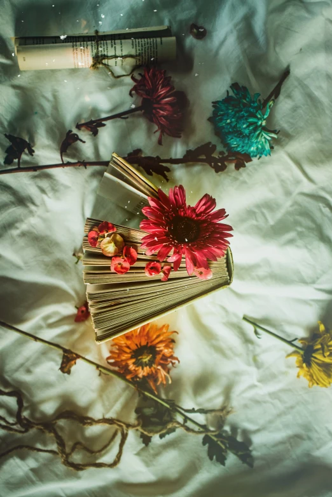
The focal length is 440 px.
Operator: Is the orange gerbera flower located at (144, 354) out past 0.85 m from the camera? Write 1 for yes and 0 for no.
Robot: 0
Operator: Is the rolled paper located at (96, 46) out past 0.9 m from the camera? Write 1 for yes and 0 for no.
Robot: 0
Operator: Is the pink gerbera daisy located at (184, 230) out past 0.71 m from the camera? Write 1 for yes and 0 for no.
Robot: 0
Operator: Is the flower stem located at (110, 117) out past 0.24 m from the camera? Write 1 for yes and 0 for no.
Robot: 1
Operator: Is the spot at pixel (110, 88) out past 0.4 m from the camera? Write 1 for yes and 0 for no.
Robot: 1
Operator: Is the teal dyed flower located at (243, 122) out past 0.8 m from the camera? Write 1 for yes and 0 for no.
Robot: 0
